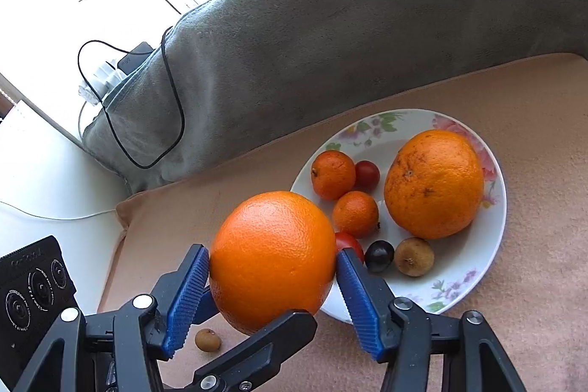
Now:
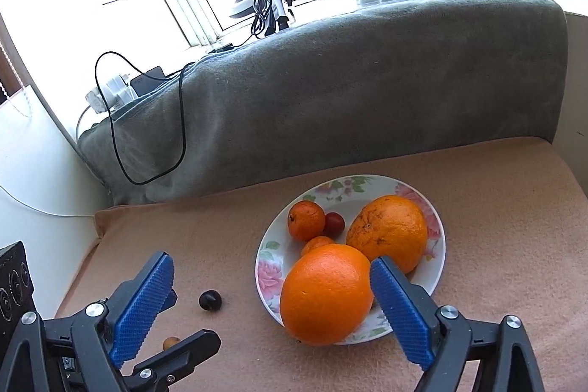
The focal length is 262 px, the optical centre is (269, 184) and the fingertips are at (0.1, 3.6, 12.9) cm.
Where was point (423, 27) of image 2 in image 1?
out of view
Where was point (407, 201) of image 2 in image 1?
[453, 135]
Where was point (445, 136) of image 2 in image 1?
[477, 57]
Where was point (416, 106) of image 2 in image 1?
[438, 22]
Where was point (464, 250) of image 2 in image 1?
[523, 191]
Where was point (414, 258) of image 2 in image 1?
[471, 210]
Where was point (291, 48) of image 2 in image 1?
out of view
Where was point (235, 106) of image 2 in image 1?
[226, 58]
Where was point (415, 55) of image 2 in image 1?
out of view
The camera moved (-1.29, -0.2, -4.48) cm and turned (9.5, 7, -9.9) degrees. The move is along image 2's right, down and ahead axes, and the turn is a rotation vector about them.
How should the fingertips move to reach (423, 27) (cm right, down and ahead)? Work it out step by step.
In image 1: out of view, so can't triangulate
Depth by eye ≈ 18.1 cm
Right of the camera ≈ 14.4 cm
Down from the camera ≈ -14.7 cm
From the fingertips = (right, down, depth) − fingertips = (14.4, -14.7, 18.1) − (0.1, 3.6, 12.9) = (14.3, -18.3, 5.2) cm
Would closing now pinch that exact spot? no
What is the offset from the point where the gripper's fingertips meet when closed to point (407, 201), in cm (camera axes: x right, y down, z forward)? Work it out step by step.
In image 1: (453, 135)
Lens distortion: too large to triangulate
Depth by eye ≈ 18.8 cm
Right of the camera ≈ 10.9 cm
Down from the camera ≈ 1.3 cm
From the fingertips = (right, down, depth) − fingertips = (10.9, 1.3, 18.8) − (0.1, 3.6, 12.9) = (10.8, -2.3, 5.9) cm
Would closing now pinch that exact spot? no
